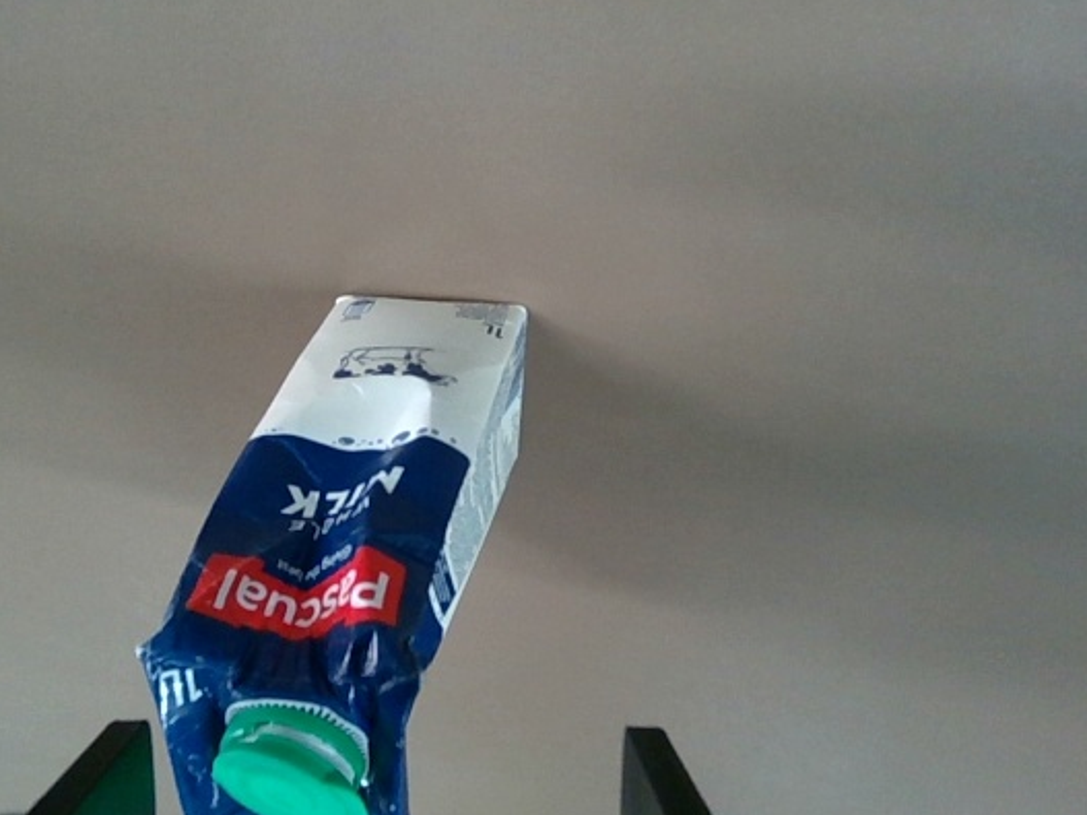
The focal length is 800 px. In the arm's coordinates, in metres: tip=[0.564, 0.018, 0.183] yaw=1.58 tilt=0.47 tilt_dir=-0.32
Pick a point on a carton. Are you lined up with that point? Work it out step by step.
Carton: pixel (341, 576)
Spot straight below the gripper: (395, 745)
Offset right in the image ≈ -0.018 m
Offset up in the image ≈ 0.020 m
Image right, in the arm's axes = (cos(yaw), sin(yaw)) = (cos(1.58), sin(1.58)) = (-0.009, 1.000)
Image up, in the arm's axes = (-sin(yaw), cos(yaw)) = (-1.000, -0.009)
Move = offset right · image right + offset up · image up = -0.018 · (-0.009, 1.000) + 0.020 · (-1.000, -0.009) = (-0.020, -0.018) m
New position = tip + move = (0.564, 0.018) + (-0.020, -0.018) = (0.544, 0.000) m
Length of the move = √((-0.020)² + (-0.018)²) = 0.027 m
Lined up (within 0.02 m)? 0.027 ≥ 0.02, so no
